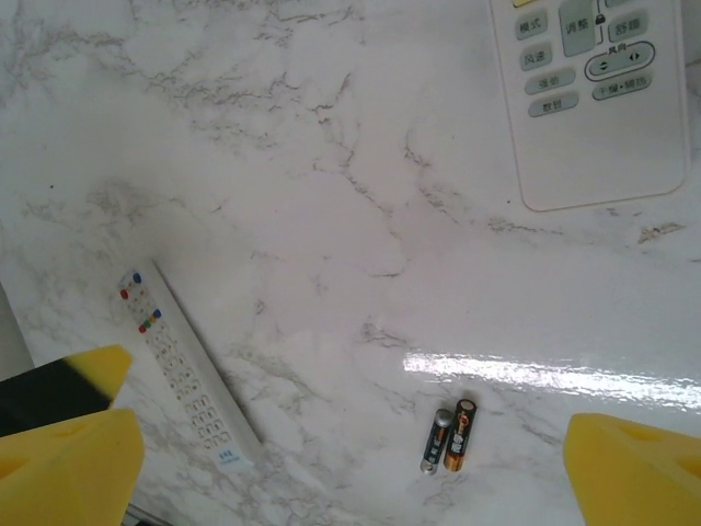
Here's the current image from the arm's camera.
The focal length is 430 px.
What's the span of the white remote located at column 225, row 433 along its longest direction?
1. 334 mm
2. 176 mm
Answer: 2
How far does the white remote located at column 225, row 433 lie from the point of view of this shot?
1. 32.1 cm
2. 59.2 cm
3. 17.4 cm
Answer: 1
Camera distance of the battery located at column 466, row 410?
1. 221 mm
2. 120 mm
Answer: 1
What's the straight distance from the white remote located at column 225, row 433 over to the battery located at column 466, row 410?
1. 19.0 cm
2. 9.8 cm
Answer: 1
